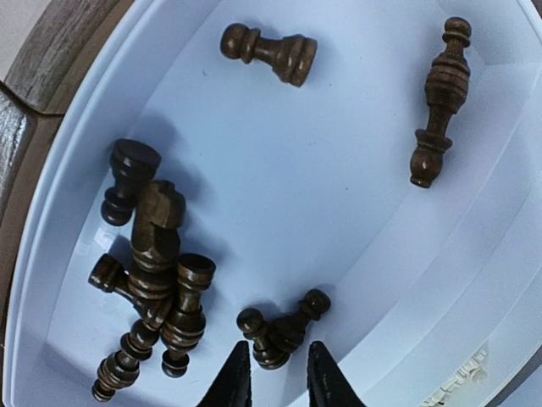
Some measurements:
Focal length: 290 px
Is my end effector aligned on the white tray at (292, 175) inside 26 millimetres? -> no
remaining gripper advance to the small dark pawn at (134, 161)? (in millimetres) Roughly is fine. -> It's 11 millimetres.
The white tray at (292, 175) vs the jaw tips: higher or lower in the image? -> The white tray at (292, 175) is higher in the image.
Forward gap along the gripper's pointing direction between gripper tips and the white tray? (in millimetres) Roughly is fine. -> It's 32 millimetres.
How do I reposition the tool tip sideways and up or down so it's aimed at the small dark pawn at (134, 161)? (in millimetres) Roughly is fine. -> Go 42 millimetres to the left and 67 millimetres up.
